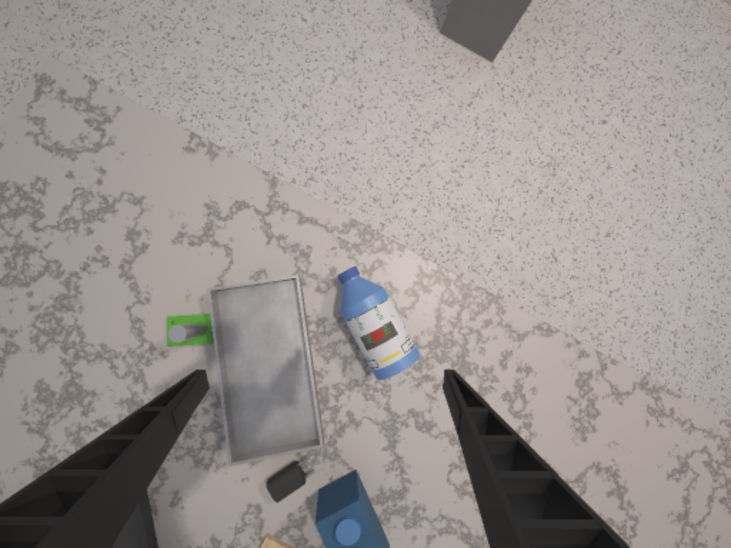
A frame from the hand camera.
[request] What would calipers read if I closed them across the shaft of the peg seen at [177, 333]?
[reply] 2 centimeters
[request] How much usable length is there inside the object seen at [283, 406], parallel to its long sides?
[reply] 23 centimeters
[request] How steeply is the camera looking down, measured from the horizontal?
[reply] 83 degrees
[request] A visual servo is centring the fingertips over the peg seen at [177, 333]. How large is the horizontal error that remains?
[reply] 19 centimeters
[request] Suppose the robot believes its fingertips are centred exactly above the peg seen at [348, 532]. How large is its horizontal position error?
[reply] 24 centimeters
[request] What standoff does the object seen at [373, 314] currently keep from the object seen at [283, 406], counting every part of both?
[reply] 5 centimeters
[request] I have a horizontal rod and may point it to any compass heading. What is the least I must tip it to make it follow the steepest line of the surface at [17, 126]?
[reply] 0 degrees
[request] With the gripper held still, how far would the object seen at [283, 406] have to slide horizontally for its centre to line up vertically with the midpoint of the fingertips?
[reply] 11 centimeters
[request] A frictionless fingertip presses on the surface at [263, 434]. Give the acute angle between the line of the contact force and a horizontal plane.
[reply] 90 degrees
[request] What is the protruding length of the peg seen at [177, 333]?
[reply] 6 centimeters
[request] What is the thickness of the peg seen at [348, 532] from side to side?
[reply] 3 centimeters
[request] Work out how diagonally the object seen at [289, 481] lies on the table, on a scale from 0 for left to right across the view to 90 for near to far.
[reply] 32 degrees
